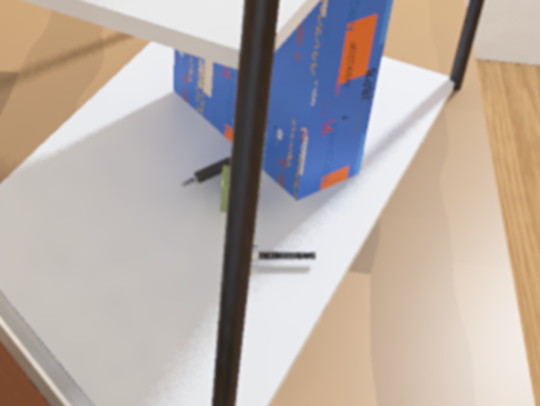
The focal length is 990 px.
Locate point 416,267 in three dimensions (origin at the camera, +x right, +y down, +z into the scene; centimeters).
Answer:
(10.0, 4.4, 67.5)

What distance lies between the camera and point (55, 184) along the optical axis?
2.279 feet

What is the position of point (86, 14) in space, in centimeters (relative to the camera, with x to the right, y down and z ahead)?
(-6.7, -6.8, 36.3)

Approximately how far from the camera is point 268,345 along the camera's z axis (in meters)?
0.598

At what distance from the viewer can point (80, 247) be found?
2.127 feet

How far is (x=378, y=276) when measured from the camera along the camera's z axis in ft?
2.181

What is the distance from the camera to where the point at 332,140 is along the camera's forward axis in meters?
0.689

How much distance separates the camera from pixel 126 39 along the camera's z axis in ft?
2.829

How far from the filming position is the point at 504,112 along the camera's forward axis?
91.59 inches

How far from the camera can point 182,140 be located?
74.7 centimetres

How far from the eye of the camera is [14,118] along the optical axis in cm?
76.2

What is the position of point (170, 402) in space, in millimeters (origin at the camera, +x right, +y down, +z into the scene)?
(-57, 114, 558)
